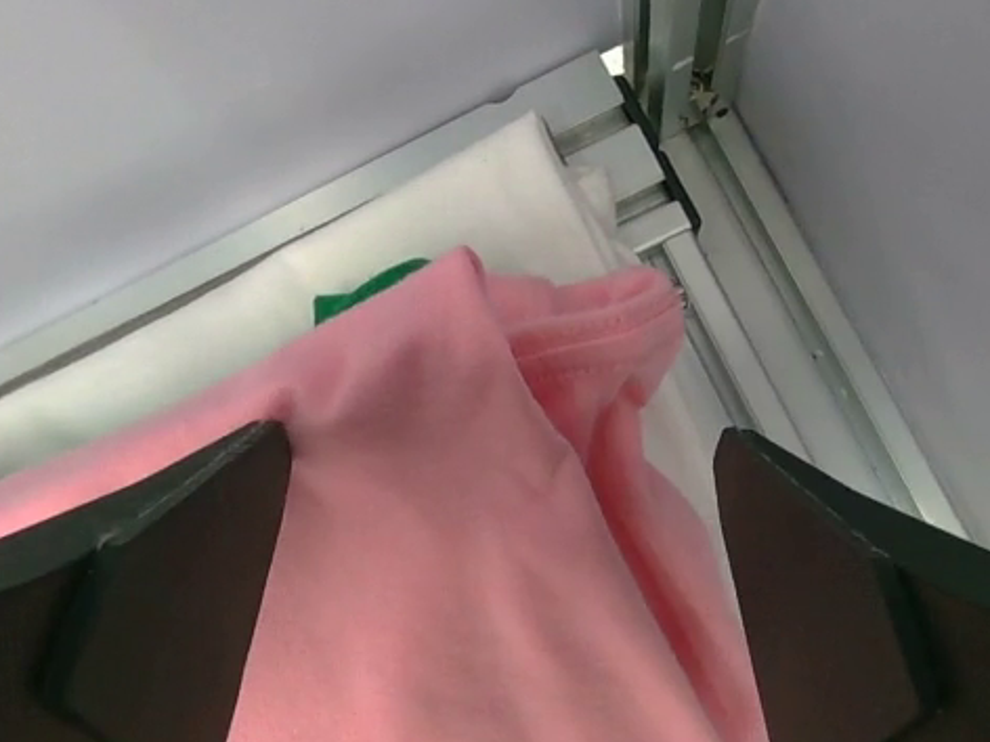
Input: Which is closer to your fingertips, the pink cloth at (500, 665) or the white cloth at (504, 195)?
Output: the pink cloth
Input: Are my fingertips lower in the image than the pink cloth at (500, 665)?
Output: no
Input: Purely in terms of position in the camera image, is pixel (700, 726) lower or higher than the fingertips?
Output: lower
